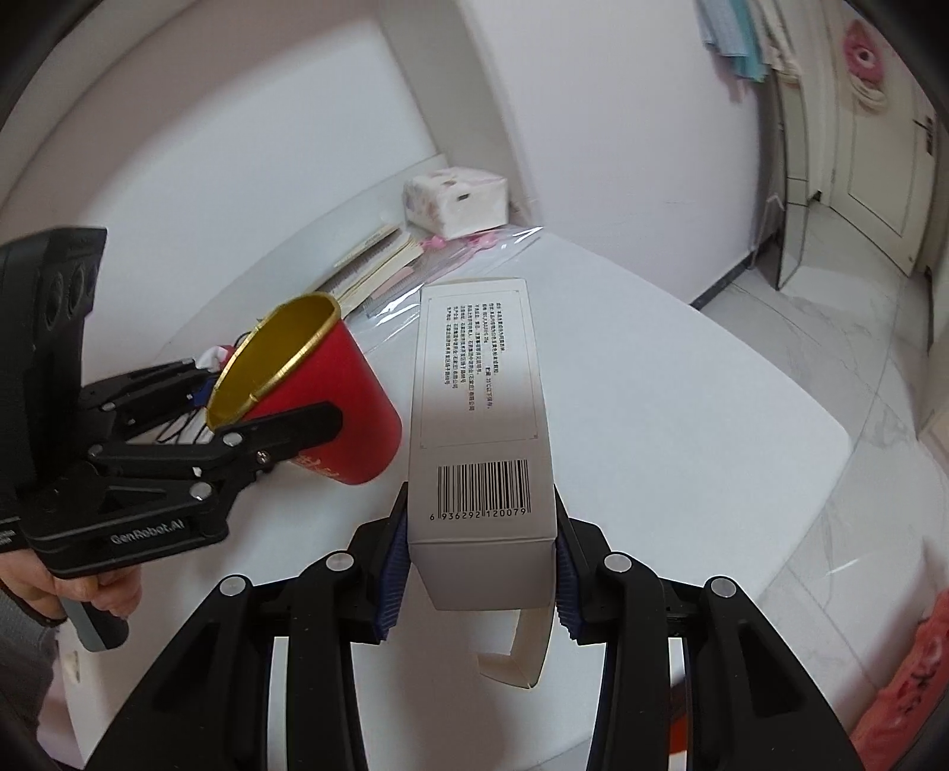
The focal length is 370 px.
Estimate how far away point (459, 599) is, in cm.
10.9
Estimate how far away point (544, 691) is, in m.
0.151
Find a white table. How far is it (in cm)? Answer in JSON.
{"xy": [682, 416], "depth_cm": 21.9}
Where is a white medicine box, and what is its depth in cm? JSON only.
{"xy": [481, 427], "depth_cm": 10.7}
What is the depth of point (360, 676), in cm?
18.1
